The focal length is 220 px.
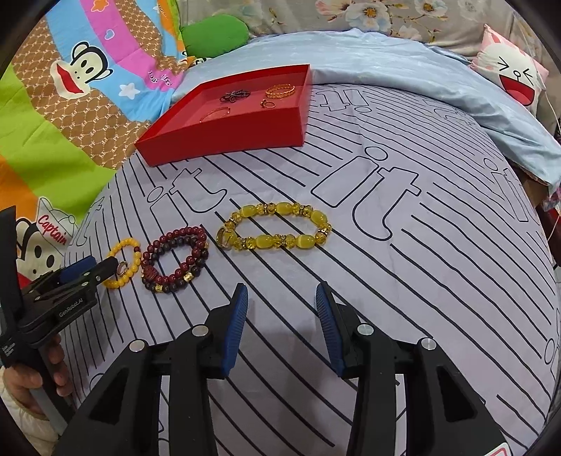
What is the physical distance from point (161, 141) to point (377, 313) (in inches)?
11.95

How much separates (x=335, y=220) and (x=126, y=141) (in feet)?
1.540

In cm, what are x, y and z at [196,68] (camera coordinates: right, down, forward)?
(-30.9, -61.0, 57.4)

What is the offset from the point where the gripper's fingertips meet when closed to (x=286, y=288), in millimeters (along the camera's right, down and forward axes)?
(2, 0, 18)

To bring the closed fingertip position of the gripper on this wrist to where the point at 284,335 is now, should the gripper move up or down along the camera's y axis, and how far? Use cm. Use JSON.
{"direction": "down", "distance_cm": 2.8}

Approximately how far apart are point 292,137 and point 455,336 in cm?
23.9

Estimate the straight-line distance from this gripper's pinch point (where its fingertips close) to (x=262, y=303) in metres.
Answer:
0.023

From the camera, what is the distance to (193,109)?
14.29 inches

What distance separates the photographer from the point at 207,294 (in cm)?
15.5

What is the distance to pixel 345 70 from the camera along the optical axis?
31.2 centimetres

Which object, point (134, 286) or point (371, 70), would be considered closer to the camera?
point (134, 286)

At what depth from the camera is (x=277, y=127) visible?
211 mm

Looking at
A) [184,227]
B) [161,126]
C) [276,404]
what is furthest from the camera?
[161,126]

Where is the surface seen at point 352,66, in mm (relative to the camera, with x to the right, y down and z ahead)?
(145, -347, 327)

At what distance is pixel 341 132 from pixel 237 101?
23.8 centimetres

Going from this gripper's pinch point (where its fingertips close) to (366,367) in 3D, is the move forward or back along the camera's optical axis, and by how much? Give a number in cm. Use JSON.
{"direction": "back", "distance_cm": 7.3}

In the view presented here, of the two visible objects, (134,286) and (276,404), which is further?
(134,286)

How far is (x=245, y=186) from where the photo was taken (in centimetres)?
21.0

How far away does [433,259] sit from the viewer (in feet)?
0.442

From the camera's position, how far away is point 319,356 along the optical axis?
0.388 ft

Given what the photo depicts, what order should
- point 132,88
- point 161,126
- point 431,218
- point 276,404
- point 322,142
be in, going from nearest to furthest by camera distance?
1. point 276,404
2. point 431,218
3. point 322,142
4. point 161,126
5. point 132,88

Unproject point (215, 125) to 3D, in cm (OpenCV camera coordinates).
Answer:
(-7.5, -12.5, 21.5)

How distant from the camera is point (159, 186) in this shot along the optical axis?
0.804ft

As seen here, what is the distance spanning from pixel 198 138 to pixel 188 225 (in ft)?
0.376

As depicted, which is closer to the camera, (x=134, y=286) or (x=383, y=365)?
(x=383, y=365)

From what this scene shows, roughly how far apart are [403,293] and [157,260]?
208 mm

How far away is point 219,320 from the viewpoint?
0.084 m
